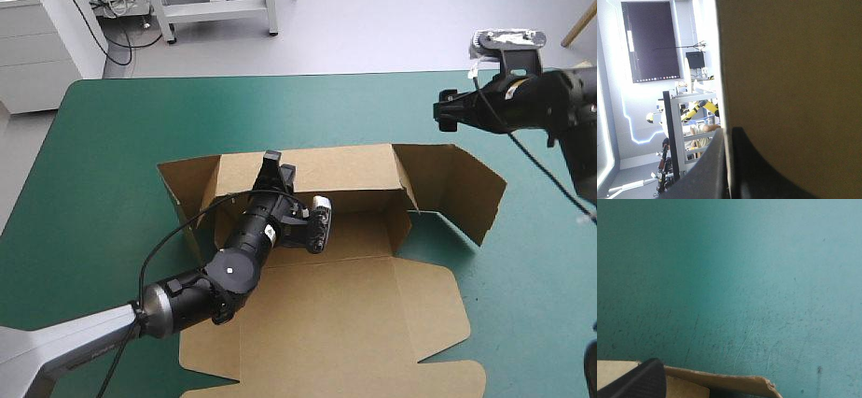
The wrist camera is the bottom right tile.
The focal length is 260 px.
| the teal-green cover @ column 777, row 272 left/right of gripper | Right. |
| fingertip advance needed to reach the teal-green cover @ column 777, row 272 | 0.322 metres. |
